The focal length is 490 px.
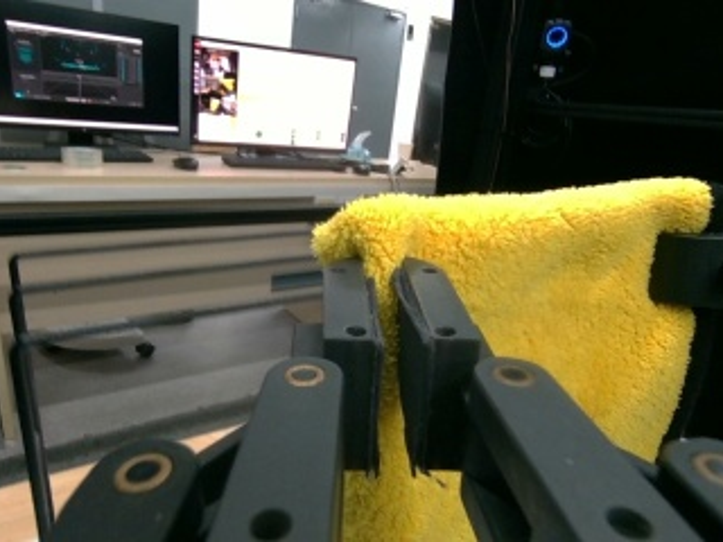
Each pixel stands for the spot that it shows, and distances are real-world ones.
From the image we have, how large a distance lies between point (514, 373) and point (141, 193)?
1.341 meters

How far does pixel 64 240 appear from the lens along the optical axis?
1231 mm

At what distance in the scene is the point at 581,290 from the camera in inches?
6.71

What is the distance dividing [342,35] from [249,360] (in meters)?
4.316

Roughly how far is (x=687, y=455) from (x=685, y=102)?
1471 mm

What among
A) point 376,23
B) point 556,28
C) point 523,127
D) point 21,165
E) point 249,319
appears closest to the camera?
point 21,165

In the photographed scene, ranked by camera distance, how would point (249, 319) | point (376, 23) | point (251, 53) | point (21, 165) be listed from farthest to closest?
point (376, 23) → point (249, 319) → point (251, 53) → point (21, 165)

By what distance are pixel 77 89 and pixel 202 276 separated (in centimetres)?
69.7

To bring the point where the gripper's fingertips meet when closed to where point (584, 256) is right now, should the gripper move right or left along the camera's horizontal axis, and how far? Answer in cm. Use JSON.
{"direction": "right", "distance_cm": 7.1}

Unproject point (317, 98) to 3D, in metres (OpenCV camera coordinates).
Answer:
(-0.168, -0.647, 1.828)

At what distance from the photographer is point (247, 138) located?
5.793 ft

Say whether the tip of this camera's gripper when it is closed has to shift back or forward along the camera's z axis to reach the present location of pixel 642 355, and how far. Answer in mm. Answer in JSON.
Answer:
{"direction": "forward", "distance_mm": 64}

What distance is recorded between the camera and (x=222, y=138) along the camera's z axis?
172.9 centimetres

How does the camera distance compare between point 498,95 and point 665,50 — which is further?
point 498,95

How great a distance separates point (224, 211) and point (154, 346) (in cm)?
99.2

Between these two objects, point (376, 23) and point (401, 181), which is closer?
point (401, 181)

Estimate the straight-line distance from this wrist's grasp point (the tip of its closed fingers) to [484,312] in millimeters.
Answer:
47

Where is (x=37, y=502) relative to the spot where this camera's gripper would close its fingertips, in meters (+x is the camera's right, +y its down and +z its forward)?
(-0.129, 0.083, 0.068)

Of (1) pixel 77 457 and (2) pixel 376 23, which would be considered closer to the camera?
(1) pixel 77 457

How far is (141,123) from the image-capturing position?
1.591m

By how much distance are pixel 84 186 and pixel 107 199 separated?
0.206 ft

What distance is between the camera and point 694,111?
1194 millimetres

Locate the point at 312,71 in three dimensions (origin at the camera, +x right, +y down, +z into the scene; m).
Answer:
(-0.180, -0.731, 1.784)

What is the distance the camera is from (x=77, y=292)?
1291mm

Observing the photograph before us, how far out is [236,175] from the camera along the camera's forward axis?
1483 mm

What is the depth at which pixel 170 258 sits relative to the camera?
1416 millimetres

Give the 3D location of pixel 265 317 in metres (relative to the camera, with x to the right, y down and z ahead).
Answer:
(-0.445, 0.214, 2.237)
